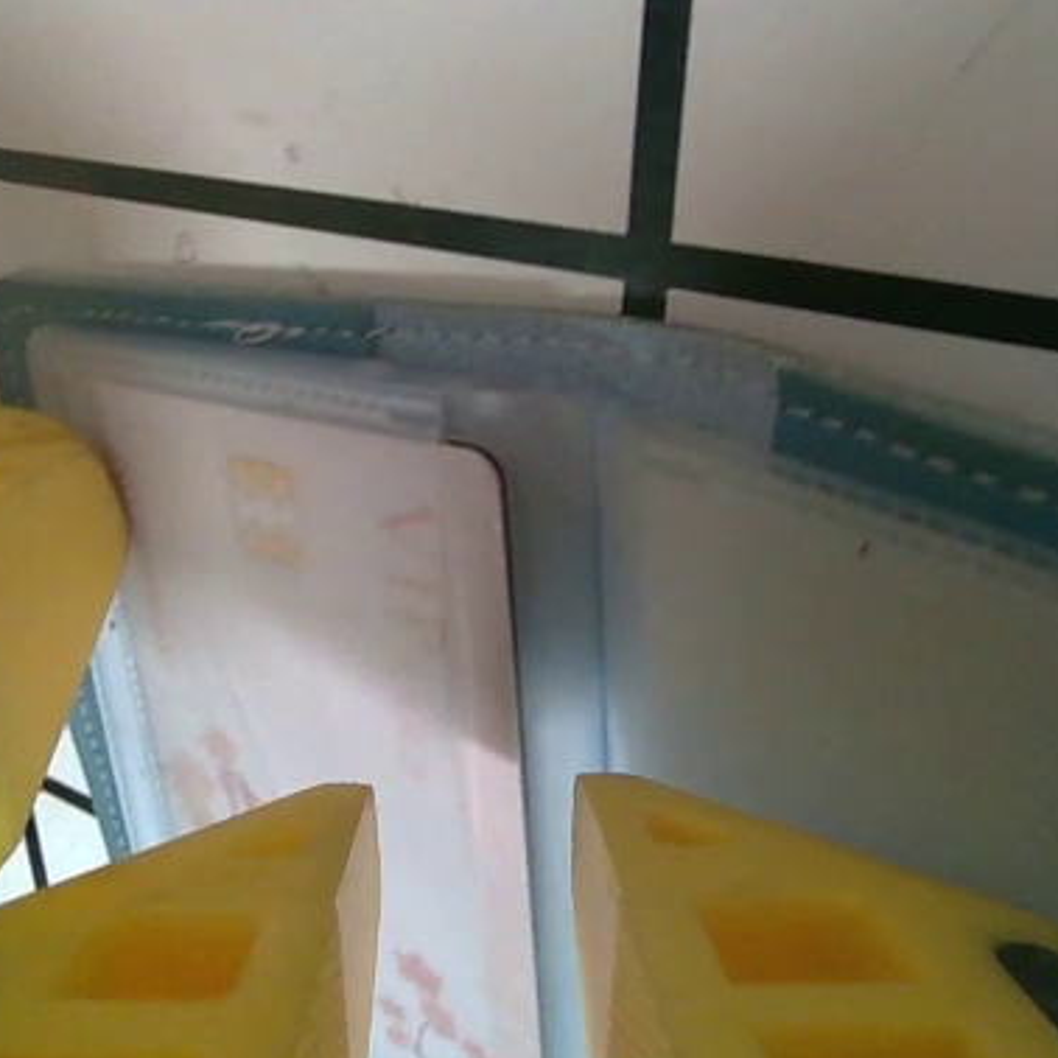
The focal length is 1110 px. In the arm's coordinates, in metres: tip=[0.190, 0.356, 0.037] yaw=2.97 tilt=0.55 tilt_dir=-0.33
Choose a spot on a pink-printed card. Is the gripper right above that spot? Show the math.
Pink-printed card: pixel (317, 611)
Spot straight below the gripper: (568, 723)
Error right in the image ≈ -0.028 m
Error up in the image ≈ 0.005 m
Image right, in the arm's axes = (cos(yaw), sin(yaw)) = (cos(2.97), sin(2.97)) = (-0.985, 0.171)
Image up, in the arm's axes = (-sin(yaw), cos(yaw)) = (-0.171, -0.985)
Move = error right * image right + error up * image up = -0.028 * (-0.985, 0.171) + 0.005 * (-0.171, -0.985) = (0.027, -0.010) m
New position = tip + move = (0.190, 0.356) + (0.027, -0.010) = (0.217, 0.346) m
Distance to move = sqrt(0.027^2 + (-0.010)^2) = 0.029 m
Lined up (within 0.02 m)? 0.029 >= 0.02, so no
